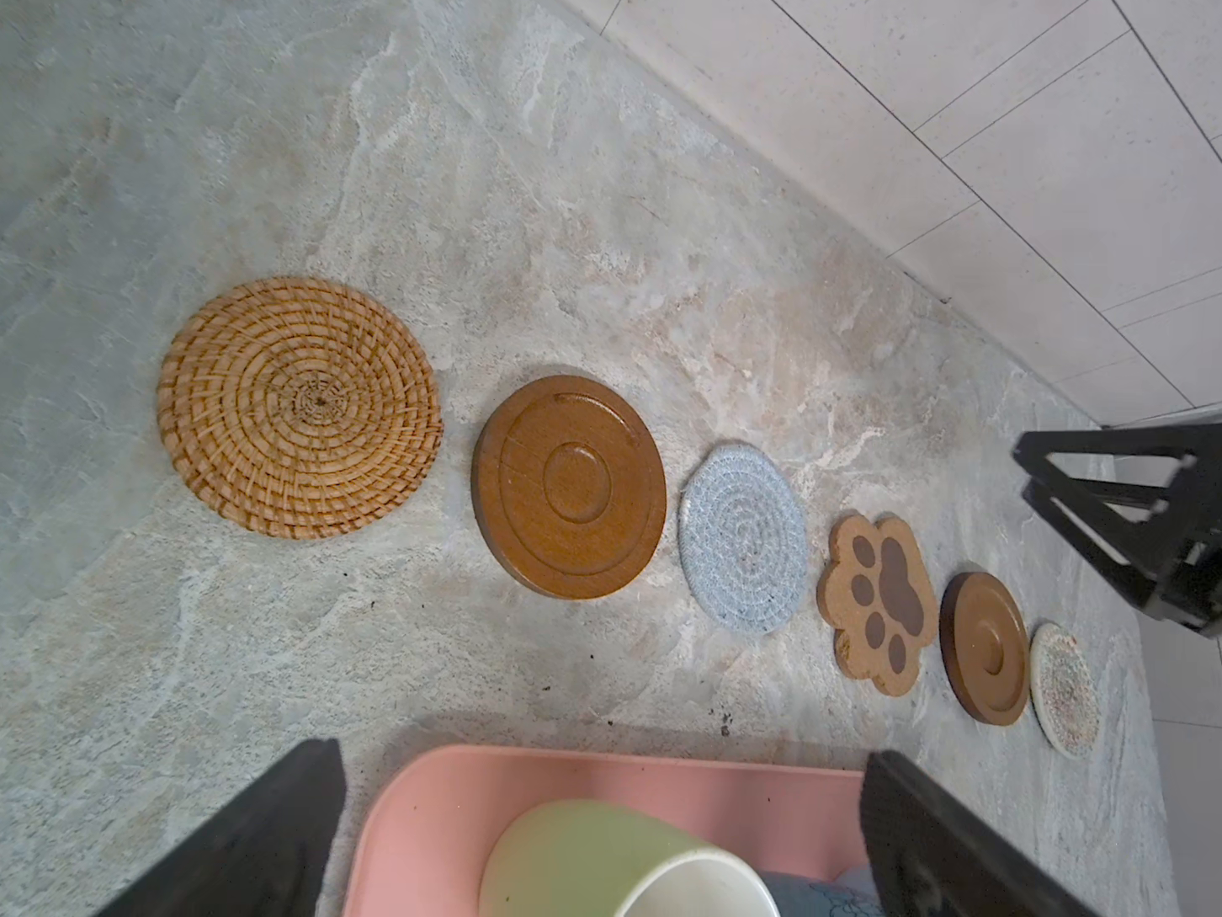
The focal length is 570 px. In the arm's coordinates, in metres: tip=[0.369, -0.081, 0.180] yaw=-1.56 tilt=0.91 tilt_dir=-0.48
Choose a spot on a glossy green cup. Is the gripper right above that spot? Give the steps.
Glossy green cup: at (583, 859)
Where the gripper would land: (386, 690)
Offset right in the image ≈ 0.052 m
Offset up in the image ≈ -0.046 m
Image right, in the arm's axes = (cos(yaw), sin(yaw)) = (cos(-1.56), sin(-1.56)) = (0.011, -1.000)
Image up, in the arm's axes = (-sin(yaw), cos(yaw)) = (1.000, 0.011)
Move = offset right × image right + offset up × image up = 0.052 × (0.011, -1.000) + (-0.046) × (1.000, 0.011) = (-0.045, -0.053) m
Target = tip + move = (0.369, -0.081) + (-0.045, -0.053) = (0.324, -0.134) m
Distance to move = √((-0.045)² + (-0.053)²) = 0.070 m
Lined up (within 0.02 m)? 0.070 ≥ 0.02, so no
